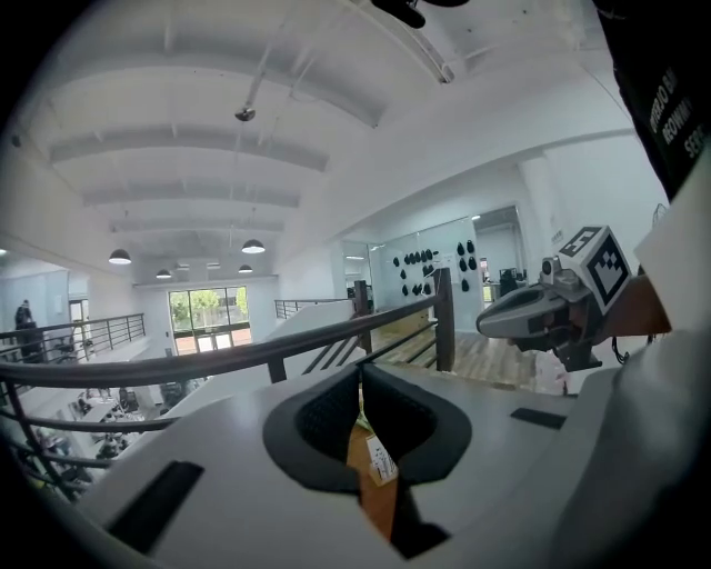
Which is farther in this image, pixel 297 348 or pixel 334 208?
pixel 334 208

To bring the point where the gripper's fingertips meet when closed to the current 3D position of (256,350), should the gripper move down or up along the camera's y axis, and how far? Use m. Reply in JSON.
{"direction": "down", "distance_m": 0.185}

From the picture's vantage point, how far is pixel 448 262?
3322 millimetres

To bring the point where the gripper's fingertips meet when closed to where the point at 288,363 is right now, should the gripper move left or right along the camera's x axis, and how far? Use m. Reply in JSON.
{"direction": "left", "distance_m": 0.878}

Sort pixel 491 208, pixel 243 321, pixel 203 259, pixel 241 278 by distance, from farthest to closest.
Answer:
pixel 243 321 > pixel 241 278 > pixel 203 259 > pixel 491 208

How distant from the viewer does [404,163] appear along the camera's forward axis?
175.0cm

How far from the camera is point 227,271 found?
15.828ft

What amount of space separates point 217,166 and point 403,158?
335.4 cm

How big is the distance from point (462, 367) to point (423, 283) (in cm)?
226.0

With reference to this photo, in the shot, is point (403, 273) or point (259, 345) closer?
point (259, 345)

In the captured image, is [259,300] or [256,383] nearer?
[256,383]

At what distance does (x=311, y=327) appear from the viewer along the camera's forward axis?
2243 mm

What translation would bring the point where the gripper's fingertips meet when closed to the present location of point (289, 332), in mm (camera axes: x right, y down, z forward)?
(-882, 584, 1924)

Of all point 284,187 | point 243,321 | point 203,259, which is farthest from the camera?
point 243,321

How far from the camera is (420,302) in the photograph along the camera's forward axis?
1.274 m

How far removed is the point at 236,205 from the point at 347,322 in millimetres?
4592

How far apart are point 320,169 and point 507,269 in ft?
21.901

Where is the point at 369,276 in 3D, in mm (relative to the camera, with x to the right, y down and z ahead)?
(328, -200, 4514)

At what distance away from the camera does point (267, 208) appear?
4.041m

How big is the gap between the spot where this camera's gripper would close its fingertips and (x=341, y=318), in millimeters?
2544

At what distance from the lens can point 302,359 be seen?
2038 mm

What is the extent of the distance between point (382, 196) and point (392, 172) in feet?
1.078

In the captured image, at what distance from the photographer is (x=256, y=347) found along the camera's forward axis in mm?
527

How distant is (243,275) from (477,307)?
6775mm

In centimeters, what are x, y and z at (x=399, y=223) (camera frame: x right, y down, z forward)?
(102.6, -145.6, 390.6)

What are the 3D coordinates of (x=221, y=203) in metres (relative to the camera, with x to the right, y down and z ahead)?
(-3.344, -1.968, 3.254)

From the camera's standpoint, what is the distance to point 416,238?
385.0cm
